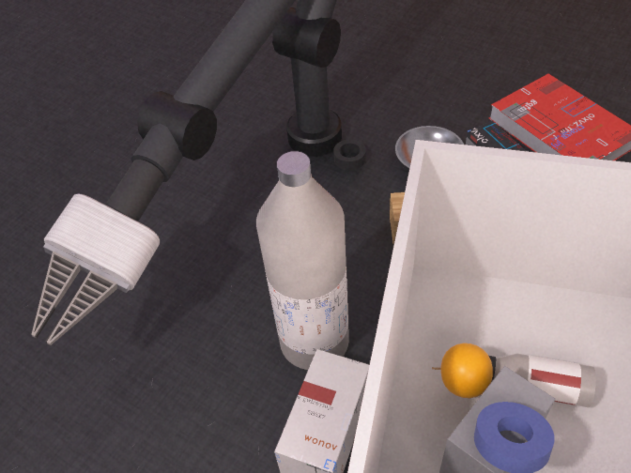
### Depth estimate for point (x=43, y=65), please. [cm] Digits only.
125.0

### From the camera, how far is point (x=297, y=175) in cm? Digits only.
58.5

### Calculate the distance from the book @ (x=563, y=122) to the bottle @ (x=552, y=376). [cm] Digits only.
45.0

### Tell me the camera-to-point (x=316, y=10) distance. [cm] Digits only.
88.7

